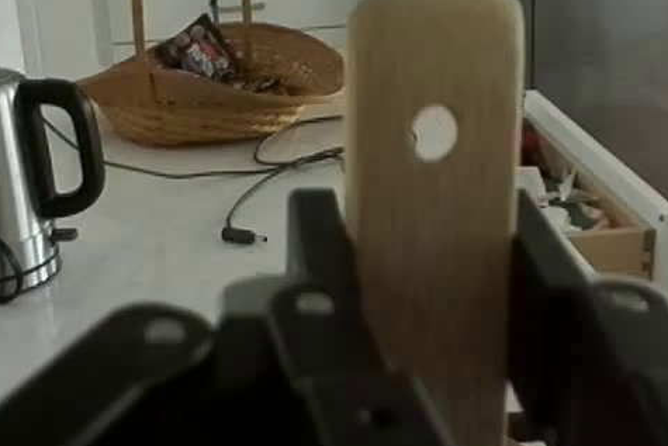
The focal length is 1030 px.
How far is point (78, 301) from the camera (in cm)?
89.5
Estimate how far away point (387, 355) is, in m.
0.147
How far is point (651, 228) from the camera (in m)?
1.198
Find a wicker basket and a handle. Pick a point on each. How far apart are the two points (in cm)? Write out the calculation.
Wicker basket: at (170, 107), depth ≈ 123.7 cm
Handle: at (51, 93), depth ≈ 90.9 cm
Offset in the image plane ≈ 9.0 cm
Depth offset = 123.7 - 90.9 = 32.8 cm
Distance = sqrt(offset in the image plane^2 + depth offset^2) = sqrt(9.0^2 + 32.8^2) = 34.0 cm
